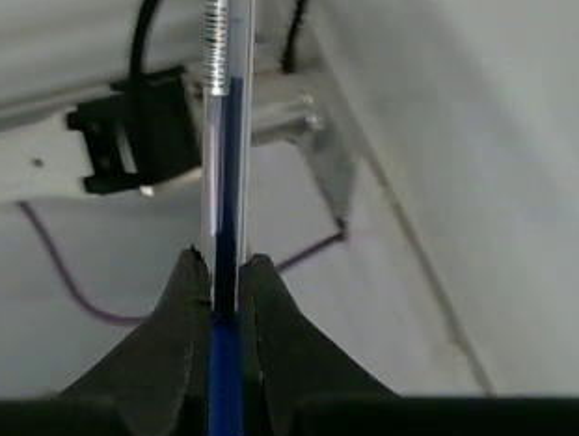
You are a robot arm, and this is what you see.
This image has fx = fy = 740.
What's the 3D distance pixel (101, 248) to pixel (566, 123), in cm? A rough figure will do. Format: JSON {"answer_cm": 112}
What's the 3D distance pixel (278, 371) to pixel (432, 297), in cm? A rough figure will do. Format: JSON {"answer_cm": 35}
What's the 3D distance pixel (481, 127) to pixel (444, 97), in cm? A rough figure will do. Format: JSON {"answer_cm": 3}
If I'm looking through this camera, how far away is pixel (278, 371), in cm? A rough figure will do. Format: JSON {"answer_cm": 9}
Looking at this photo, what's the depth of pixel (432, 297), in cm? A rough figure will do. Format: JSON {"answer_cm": 42}
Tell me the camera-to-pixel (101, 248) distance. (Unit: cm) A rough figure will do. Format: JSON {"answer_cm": 129}
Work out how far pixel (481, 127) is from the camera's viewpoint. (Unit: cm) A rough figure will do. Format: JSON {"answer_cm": 32}
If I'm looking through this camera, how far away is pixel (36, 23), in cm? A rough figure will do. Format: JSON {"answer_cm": 84}
